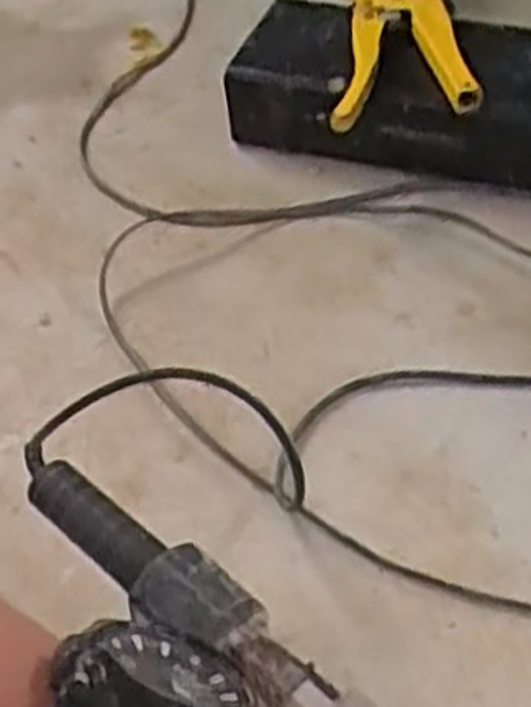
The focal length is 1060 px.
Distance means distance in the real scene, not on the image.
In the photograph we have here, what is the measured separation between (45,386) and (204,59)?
1.716 ft

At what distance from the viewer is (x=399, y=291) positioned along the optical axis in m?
0.911

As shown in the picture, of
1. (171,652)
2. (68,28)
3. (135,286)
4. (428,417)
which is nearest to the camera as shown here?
(171,652)

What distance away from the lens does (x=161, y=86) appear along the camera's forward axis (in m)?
1.193

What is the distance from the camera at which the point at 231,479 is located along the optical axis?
768mm

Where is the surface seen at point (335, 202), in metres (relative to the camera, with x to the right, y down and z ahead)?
(0.065, -0.139, 1.007)

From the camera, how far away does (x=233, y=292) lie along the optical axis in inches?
35.76

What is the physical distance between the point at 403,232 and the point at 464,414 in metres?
0.218

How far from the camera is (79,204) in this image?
1042mm

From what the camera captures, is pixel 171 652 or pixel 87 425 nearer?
pixel 171 652

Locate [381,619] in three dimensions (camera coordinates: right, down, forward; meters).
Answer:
(0.075, 0.173, 0.680)

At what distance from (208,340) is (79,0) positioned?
629mm

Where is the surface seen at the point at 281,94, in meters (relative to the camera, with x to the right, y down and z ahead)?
(0.015, -0.246, 1.047)

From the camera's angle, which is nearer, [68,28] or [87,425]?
[87,425]

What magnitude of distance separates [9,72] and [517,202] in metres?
0.552

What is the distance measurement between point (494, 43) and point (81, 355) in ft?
1.589

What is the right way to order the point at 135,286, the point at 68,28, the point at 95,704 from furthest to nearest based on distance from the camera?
the point at 68,28 > the point at 135,286 > the point at 95,704

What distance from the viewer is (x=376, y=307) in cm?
89.8

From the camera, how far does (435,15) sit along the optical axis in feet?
3.265

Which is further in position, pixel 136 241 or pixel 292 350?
pixel 136 241

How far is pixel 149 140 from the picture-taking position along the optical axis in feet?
3.731

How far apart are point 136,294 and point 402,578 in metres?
0.370

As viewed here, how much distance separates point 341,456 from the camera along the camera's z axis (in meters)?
0.787
